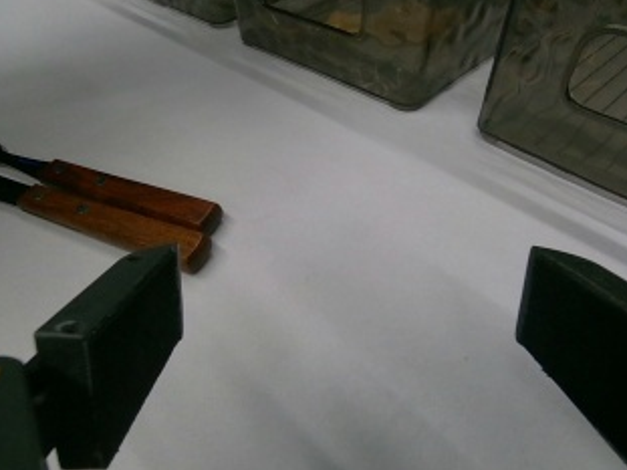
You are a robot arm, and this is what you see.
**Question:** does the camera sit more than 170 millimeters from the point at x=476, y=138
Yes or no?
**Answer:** yes

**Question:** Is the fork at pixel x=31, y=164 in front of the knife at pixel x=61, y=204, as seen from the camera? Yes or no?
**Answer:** no

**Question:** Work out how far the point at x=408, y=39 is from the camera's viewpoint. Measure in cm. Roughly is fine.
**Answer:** 21 centimeters

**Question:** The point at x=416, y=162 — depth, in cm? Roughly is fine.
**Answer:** 21 centimeters

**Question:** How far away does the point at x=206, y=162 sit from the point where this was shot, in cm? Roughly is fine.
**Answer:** 22 centimeters

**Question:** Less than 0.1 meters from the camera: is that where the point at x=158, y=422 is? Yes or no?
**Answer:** no

